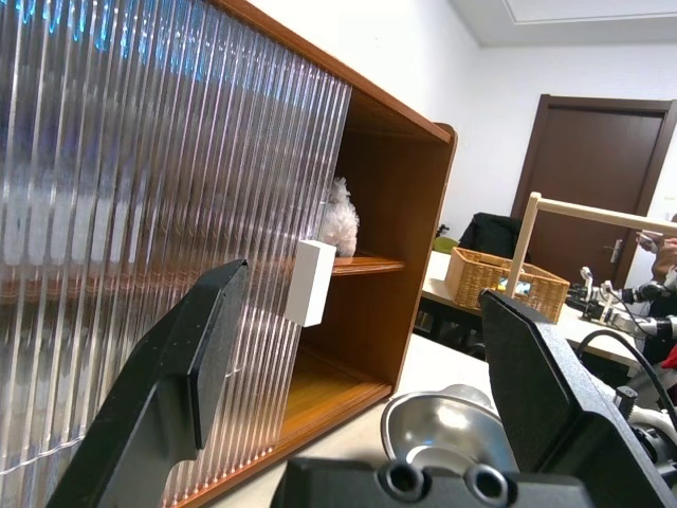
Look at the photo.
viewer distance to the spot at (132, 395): 0.07 m
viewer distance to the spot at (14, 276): 0.17 m
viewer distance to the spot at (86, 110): 0.18 m
